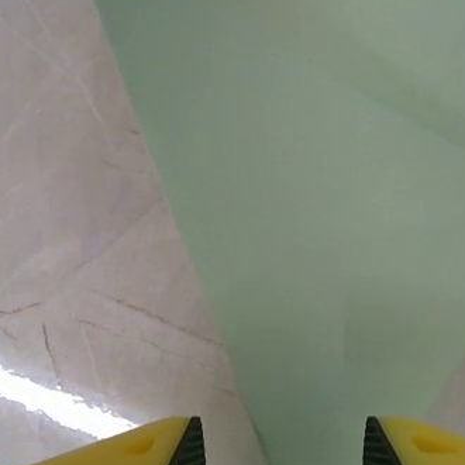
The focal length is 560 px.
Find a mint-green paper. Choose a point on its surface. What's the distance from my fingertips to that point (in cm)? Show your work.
Where the fingertips would meet: pixel (284, 444), depth ≈ 9.3 cm
Mint-green paper: pixel (355, 241), depth ≈ 12.5 cm
Ahead = object depth - fingertip depth = 12.5 - 9.3 = 3.2 cm
Right of the fingertips ≈ 1.7 cm
Down from the fingertips ≈ -3.4 cm
Distance = √(ahead² + right² + down²) = √(3.2² + 1.7² + (-3.4)²) = 5.0 cm
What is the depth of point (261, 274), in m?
0.126
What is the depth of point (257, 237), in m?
0.127
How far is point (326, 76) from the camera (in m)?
0.126
